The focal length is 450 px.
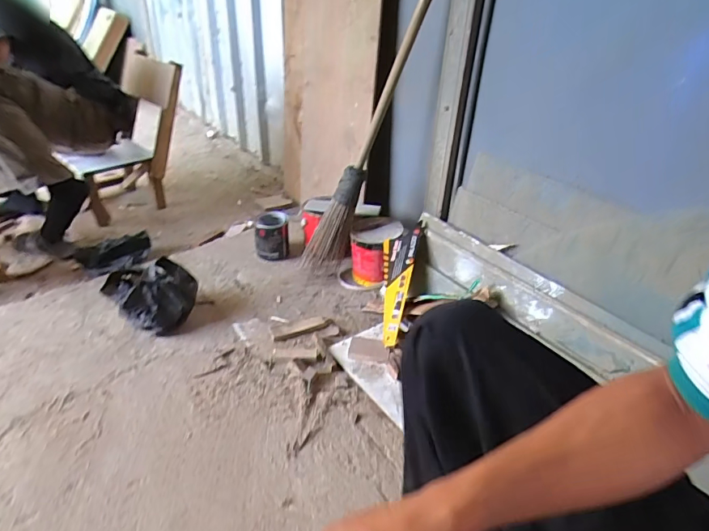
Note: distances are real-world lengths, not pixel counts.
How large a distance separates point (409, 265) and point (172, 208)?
1.081m

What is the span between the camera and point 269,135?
2.042 meters

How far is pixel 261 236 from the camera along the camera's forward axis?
138.8cm

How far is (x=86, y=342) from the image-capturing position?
1117 millimetres

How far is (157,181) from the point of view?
176.7 centimetres

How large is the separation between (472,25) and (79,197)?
1347 mm

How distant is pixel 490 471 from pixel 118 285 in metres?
1.045

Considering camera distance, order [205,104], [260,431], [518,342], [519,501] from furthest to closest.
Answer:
[205,104] → [260,431] → [518,342] → [519,501]

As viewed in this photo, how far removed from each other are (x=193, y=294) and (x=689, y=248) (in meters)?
1.075

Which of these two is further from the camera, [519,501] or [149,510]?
[149,510]

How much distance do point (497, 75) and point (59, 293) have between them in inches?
52.42

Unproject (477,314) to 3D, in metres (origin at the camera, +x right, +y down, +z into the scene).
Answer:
(0.128, 0.051, 0.471)

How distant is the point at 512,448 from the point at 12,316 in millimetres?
1305

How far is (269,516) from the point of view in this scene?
2.552 feet

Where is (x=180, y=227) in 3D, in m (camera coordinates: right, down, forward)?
(-0.662, -0.146, 1.719)

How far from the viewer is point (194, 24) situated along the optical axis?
2.161 metres

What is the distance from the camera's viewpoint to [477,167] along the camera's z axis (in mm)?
1222

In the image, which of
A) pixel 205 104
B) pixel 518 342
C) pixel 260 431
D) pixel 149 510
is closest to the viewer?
pixel 518 342

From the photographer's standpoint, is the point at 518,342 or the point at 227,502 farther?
the point at 227,502

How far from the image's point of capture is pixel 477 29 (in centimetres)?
108.0

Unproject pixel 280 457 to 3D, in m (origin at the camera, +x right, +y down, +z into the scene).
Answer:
(-0.142, 0.367, 0.866)

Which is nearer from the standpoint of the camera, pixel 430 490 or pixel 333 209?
pixel 430 490

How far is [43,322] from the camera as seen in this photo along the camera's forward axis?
1168 millimetres
